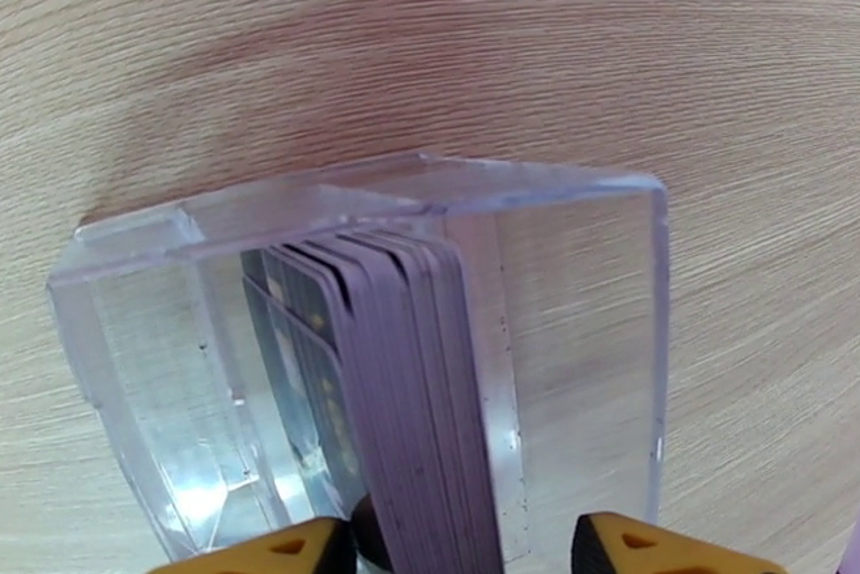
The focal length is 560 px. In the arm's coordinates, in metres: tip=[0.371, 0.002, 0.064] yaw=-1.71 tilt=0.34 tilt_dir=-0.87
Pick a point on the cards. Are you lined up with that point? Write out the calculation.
Cards: pixel (421, 382)
Going straight down, the gripper lands at: (470, 541)
Gap right in the picture ≈ -0.009 m
Gap up in the picture ≈ 0.037 m
Picture right, in the arm's axes = (cos(yaw), sin(yaw)) = (cos(-1.71), sin(-1.71)) = (-0.139, -0.990)
Picture up, in the arm's axes = (-sin(yaw), cos(yaw)) = (0.990, -0.139)
Move = gap right × picture right + gap up × picture up = -0.009 × (-0.139, -0.990) + 0.037 × (0.990, -0.139) = (0.038, 0.004) m
Goal = tip + move = (0.371, 0.002) + (0.038, 0.004) = (0.409, 0.006) m
Length of the move = √(0.038² + 0.004²) = 0.038 m
Lined up (within 0.02 m)? 0.038 ≥ 0.02, so no
